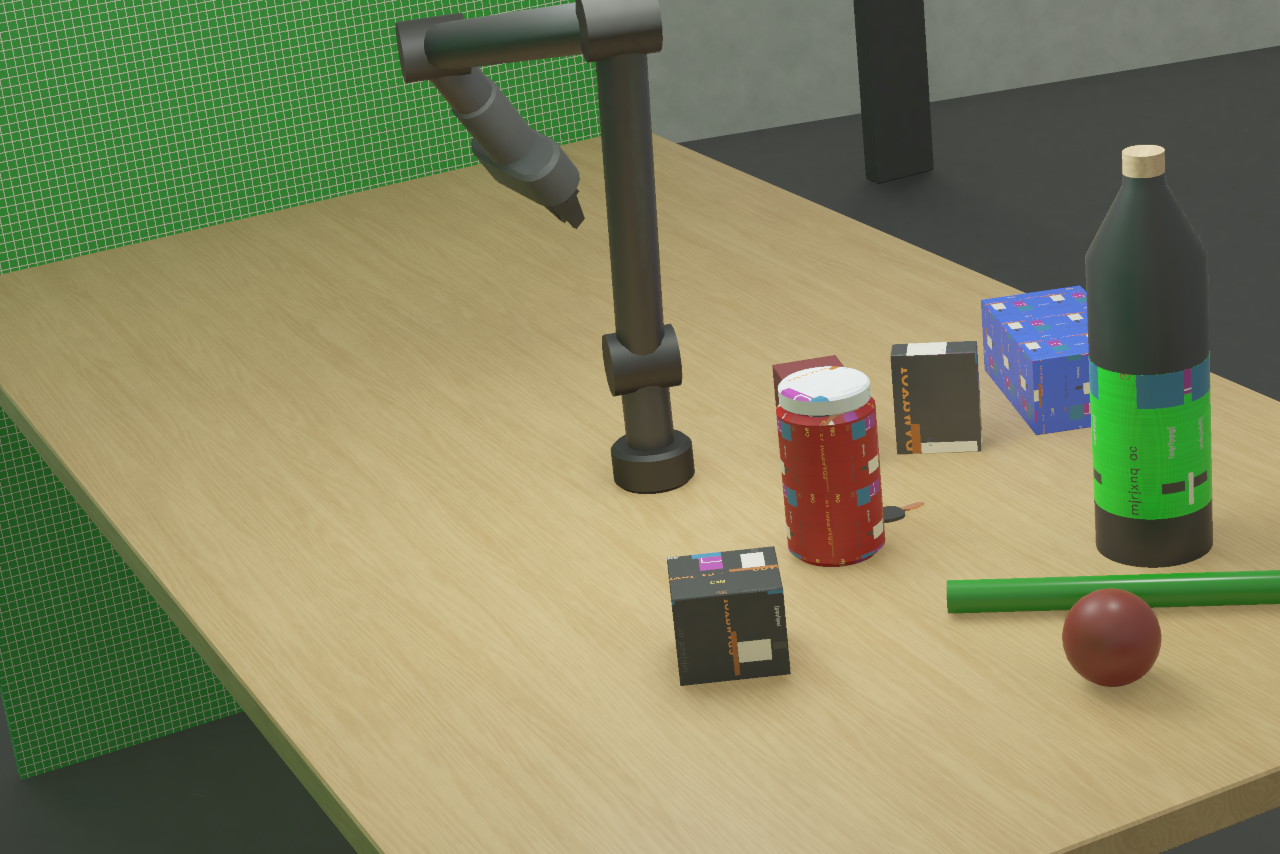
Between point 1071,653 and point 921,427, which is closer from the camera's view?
point 1071,653

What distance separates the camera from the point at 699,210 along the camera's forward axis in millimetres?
2831

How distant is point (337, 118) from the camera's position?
9.860 feet

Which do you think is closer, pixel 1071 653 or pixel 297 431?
pixel 1071 653

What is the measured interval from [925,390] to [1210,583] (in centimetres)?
37.7

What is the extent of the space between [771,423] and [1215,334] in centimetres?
202.7

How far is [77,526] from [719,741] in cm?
150.8

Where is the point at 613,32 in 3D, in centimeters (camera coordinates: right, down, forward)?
(-2.0, -29.8, 188.8)

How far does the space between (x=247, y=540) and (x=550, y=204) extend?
425mm

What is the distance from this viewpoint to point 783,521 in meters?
2.018

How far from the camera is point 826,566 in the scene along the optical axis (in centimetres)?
192.9

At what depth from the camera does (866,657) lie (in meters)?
1.785

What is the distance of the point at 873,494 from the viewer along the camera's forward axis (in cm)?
191.6

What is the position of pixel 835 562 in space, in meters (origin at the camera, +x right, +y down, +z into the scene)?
(0.150, 0.104, 1.921)

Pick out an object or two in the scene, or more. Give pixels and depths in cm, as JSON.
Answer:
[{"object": "box", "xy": [728, 616], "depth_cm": 175.4}, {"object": "ball", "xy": [1111, 637], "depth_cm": 167.1}]

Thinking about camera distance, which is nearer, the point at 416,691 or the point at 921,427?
the point at 416,691

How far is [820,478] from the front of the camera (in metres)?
1.896

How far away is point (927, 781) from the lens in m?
1.618
